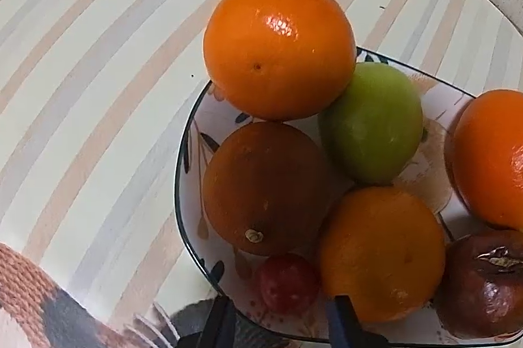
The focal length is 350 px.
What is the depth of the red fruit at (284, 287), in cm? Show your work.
Physical size ≈ 2.9 cm
Edges: (254, 291), (320, 283)
Size in pixels = √((320 - 254)² + (291 - 283)²) = 66 px
Distance = focal length · physical size / size in pixels = 350 · 2.9 / 66 = 15.4 cm
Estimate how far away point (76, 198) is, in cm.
16.1
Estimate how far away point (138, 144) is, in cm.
17.1
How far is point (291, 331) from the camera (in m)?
0.151
